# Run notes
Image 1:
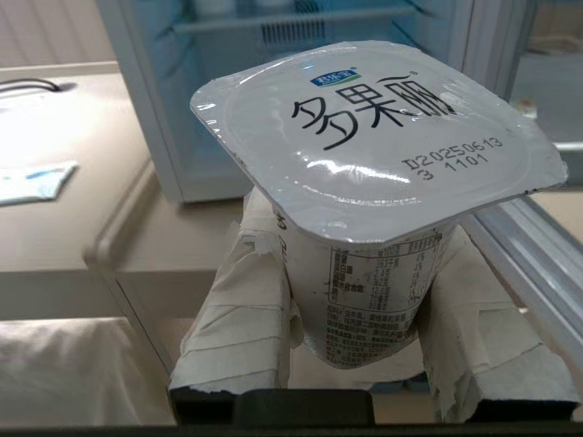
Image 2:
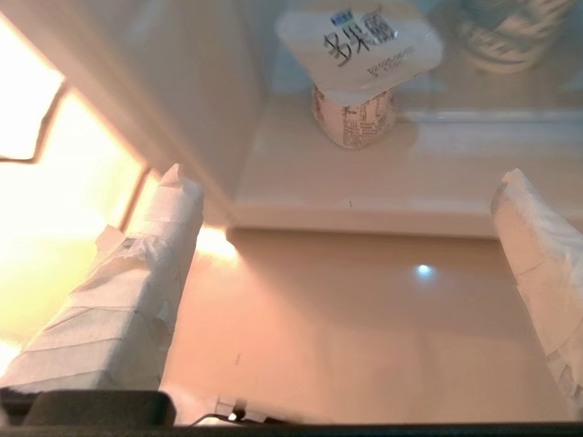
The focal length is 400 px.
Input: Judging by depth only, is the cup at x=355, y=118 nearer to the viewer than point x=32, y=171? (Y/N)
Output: Y
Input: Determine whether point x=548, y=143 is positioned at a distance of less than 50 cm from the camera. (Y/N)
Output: Y
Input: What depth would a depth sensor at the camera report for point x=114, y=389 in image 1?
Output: Point x=114, y=389 in image 1 sits about 79.8 cm away.
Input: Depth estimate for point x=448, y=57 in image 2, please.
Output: Close to 25.5 cm.
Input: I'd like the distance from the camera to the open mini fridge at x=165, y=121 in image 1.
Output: About 47.3 cm.
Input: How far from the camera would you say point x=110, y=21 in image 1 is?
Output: Maybe 40.2 cm.
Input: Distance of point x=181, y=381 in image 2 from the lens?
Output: Roughly 26.8 cm.
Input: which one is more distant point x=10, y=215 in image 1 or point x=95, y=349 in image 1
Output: Point x=95, y=349 in image 1 is further away.
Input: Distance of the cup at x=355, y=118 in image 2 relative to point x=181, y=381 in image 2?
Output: About 20.2 cm apart.
